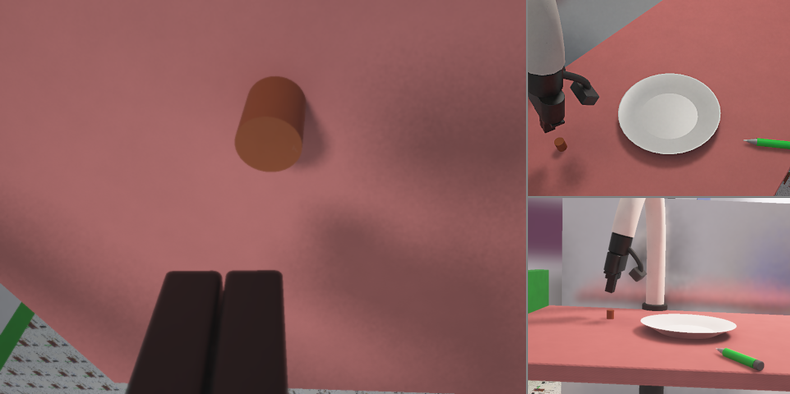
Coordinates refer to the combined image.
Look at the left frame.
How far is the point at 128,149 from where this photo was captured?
164 mm

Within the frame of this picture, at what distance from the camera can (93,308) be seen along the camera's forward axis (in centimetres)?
26.2

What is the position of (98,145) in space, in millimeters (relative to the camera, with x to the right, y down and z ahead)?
(-68, -21, 164)

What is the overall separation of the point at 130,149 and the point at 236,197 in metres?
0.048

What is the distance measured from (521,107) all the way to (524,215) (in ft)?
0.172

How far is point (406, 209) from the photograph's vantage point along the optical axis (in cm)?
16.7

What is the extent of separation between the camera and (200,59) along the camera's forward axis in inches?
5.22

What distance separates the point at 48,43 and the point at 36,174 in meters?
0.068

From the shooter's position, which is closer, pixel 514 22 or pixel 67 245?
pixel 514 22

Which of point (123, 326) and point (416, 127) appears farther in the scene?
point (123, 326)

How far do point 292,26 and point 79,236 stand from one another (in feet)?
0.510

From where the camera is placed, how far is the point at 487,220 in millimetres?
166

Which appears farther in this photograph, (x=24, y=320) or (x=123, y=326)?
(x=24, y=320)

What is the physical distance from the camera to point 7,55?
0.462 feet

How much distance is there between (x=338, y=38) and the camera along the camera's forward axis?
0.122m

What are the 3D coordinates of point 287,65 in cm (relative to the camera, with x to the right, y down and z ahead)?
(0.8, -4.3, 13.0)

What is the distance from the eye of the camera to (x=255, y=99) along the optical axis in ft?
0.413
